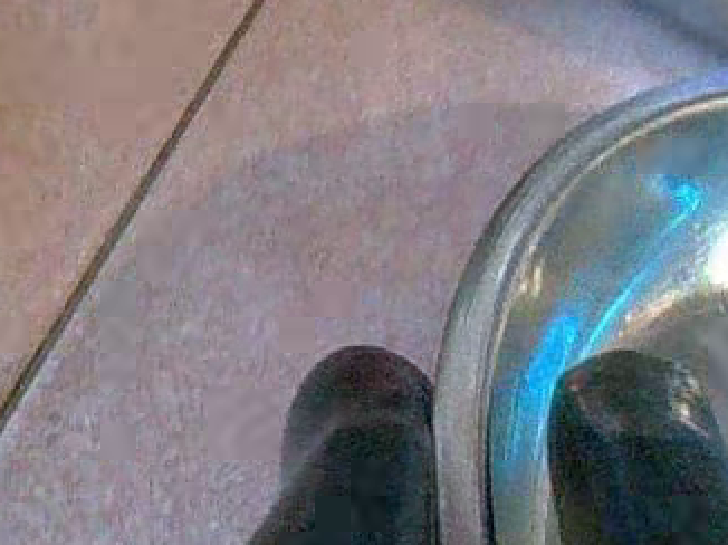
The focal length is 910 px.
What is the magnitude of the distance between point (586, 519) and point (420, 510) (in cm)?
1.4

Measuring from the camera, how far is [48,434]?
121mm

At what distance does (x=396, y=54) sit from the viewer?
0.18m

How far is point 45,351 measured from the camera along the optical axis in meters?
0.13

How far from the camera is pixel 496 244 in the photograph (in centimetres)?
11.0

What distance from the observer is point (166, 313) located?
0.443 feet

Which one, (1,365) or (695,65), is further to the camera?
(695,65)

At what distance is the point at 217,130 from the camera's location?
161 millimetres

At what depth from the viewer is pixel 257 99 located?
0.17 meters

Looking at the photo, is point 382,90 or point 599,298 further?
point 382,90

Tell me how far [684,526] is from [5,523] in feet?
0.28

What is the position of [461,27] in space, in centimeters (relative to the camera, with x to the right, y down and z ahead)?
(2.0, -5.0, 19.0)

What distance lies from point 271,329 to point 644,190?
5.8 cm

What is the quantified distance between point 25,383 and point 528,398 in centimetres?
6.8

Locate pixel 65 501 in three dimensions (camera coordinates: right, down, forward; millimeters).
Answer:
(-38, 29, 115)

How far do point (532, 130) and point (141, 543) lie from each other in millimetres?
103

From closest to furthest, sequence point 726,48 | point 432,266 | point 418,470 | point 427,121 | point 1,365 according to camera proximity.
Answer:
1. point 418,470
2. point 1,365
3. point 432,266
4. point 427,121
5. point 726,48

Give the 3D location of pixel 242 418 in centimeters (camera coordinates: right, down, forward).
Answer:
(-1.7, 2.0, 12.6)

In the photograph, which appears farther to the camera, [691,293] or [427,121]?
[427,121]

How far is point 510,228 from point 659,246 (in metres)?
0.04

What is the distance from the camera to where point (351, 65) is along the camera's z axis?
0.18 m

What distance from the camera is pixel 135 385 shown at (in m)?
0.13

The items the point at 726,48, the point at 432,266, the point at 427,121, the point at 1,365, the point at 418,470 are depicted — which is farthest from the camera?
the point at 726,48
